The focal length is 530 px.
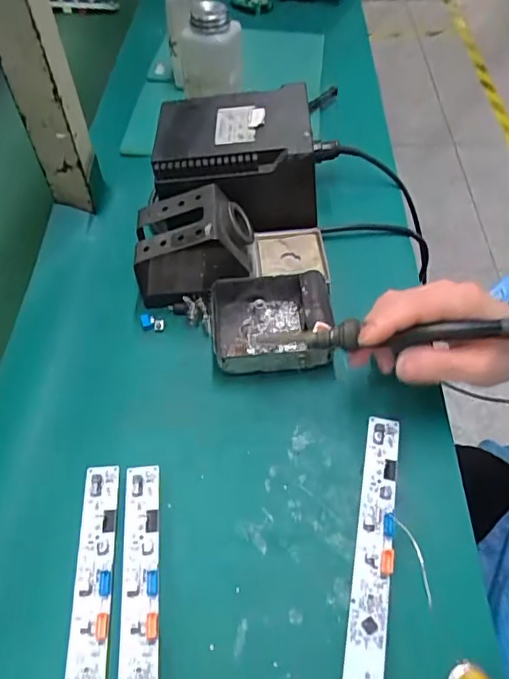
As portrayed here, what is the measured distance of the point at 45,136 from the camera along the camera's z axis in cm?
45.9

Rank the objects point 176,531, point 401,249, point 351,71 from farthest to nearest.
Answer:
point 351,71
point 401,249
point 176,531

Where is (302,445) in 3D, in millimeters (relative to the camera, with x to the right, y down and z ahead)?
(34, 75, 376)

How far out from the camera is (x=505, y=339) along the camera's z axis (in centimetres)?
33.8

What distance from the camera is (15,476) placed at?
1.367ft

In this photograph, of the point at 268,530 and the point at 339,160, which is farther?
the point at 339,160

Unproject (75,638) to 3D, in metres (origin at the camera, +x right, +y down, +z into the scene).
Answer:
(-0.101, 0.168, 0.298)

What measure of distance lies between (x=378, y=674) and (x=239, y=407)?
190 millimetres

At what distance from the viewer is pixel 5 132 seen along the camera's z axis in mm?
457

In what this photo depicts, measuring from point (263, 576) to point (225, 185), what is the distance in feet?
1.002

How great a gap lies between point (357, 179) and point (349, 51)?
14.82 inches

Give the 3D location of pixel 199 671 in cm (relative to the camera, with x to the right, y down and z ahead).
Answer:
(-3.1, 18.4, 29.3)

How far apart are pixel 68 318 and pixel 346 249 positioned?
28.0cm

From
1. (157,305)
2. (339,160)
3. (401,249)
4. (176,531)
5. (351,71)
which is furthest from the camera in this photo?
(351,71)

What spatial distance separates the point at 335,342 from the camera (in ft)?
1.175

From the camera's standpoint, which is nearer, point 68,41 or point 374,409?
point 374,409

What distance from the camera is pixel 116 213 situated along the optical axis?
0.524 metres

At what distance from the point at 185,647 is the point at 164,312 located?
25.1cm

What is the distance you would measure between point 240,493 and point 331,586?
81mm

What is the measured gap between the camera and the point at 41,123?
44.8 cm

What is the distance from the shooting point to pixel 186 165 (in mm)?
446

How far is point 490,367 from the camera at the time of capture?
34.8 centimetres

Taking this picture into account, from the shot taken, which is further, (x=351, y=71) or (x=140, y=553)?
(x=351, y=71)
